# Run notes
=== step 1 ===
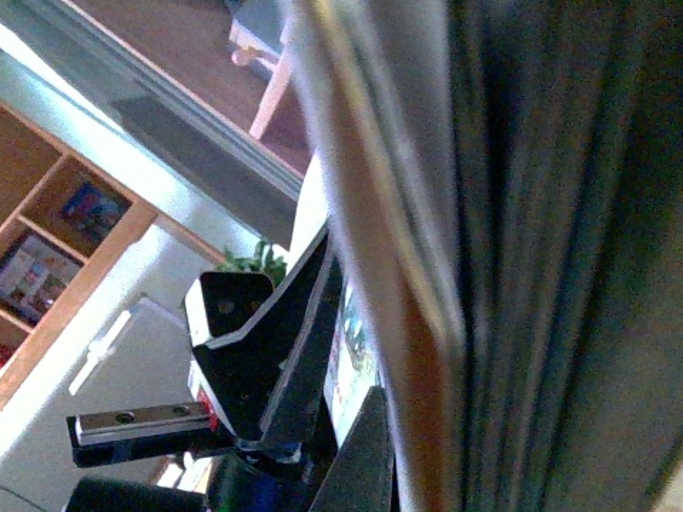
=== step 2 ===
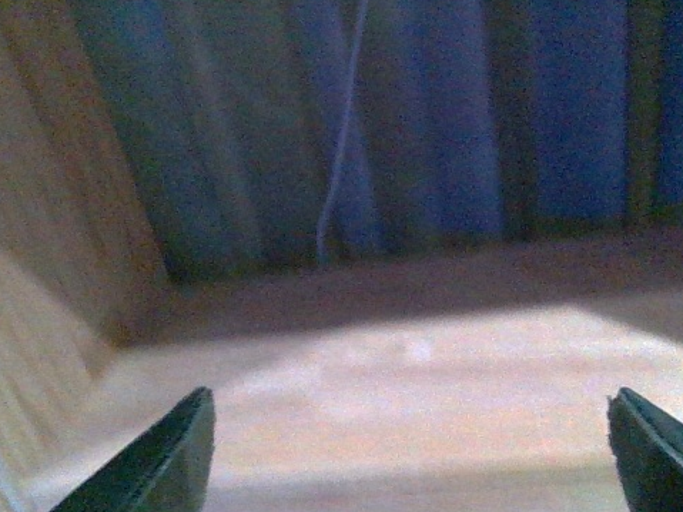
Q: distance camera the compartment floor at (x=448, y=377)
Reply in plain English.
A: The compartment floor at (x=448, y=377) is at a depth of 439 millimeters.
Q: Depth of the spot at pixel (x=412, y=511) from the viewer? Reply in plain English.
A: The spot at pixel (x=412, y=511) lies at roughly 360 millimeters from the camera.
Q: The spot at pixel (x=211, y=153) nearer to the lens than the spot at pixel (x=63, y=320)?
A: No.
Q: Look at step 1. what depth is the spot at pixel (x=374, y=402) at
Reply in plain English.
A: The estimated depth of the spot at pixel (x=374, y=402) from the camera is 88 millimeters.
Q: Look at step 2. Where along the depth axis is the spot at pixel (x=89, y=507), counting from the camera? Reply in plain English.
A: In camera coordinates, the spot at pixel (x=89, y=507) has a depth of 69 millimeters.
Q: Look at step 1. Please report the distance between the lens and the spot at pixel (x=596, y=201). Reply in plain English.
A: Relative to the camera, the spot at pixel (x=596, y=201) sits at a depth of 64 millimeters.
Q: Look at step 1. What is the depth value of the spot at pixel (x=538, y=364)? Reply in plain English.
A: From the lens, the spot at pixel (x=538, y=364) is about 65 millimeters away.
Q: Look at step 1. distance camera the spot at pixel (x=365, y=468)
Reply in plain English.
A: From where the picture was taken, the spot at pixel (x=365, y=468) is about 75 millimeters away.
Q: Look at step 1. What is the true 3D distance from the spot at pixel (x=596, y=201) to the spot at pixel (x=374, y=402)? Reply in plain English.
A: Going straight from the spot at pixel (x=596, y=201) to the spot at pixel (x=374, y=402) covers 44 millimeters.
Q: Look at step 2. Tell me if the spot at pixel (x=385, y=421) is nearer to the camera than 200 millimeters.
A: No.
